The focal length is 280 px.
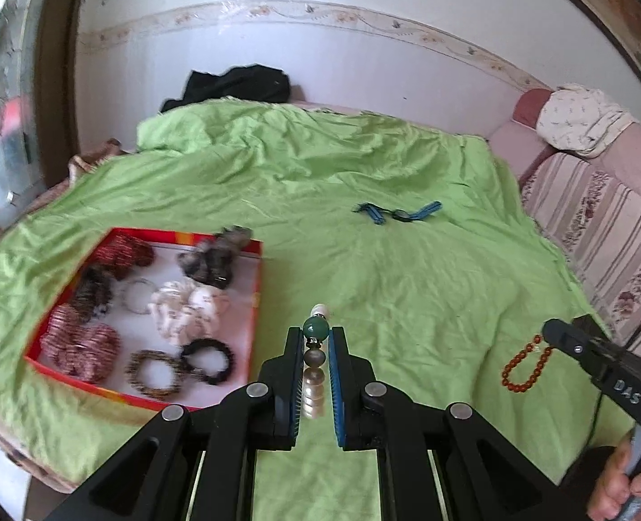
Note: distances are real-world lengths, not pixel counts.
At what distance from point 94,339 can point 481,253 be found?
668 millimetres

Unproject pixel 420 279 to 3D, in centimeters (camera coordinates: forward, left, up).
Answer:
(43.6, -16.5, -3.1)

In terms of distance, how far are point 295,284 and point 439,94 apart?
0.909 meters

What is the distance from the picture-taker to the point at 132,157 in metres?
0.566

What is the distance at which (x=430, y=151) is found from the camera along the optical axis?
0.673 metres

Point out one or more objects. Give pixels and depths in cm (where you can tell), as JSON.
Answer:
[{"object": "pearl necklace", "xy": [313, 393]}, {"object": "striped sofa", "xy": [611, 229]}, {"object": "blue-strapped watch", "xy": [398, 213], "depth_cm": 61.1}, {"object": "red tray", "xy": [254, 303], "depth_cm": 30.1}]

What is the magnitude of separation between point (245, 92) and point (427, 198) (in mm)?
601

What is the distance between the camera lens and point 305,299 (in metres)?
0.358

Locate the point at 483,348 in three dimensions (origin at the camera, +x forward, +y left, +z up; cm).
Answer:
(32.2, -22.7, -12.2)

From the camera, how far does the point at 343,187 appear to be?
0.634 metres

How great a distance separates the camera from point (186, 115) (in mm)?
610

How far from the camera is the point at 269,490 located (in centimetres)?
16.7

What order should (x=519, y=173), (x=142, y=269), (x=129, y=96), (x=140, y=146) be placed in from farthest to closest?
(x=129, y=96)
(x=519, y=173)
(x=140, y=146)
(x=142, y=269)

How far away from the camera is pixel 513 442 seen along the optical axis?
203 mm

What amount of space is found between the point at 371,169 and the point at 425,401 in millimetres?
557

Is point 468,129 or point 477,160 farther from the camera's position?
point 468,129

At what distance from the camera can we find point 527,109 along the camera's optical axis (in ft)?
2.377

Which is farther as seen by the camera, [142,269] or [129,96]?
[129,96]
